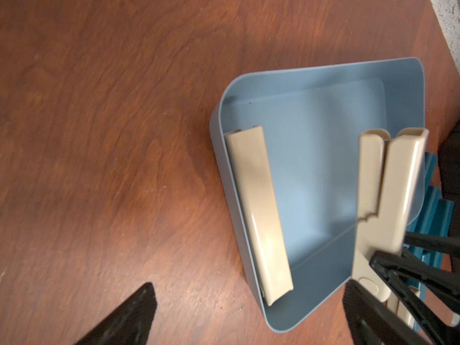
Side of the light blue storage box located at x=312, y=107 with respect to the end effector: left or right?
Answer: right
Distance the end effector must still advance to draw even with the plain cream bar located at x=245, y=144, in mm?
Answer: 59
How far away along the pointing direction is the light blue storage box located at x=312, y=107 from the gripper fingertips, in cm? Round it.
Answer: 15
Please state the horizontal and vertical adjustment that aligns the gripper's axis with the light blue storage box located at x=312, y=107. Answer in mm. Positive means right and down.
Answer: 62, -57
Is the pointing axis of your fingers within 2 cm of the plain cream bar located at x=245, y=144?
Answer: nope
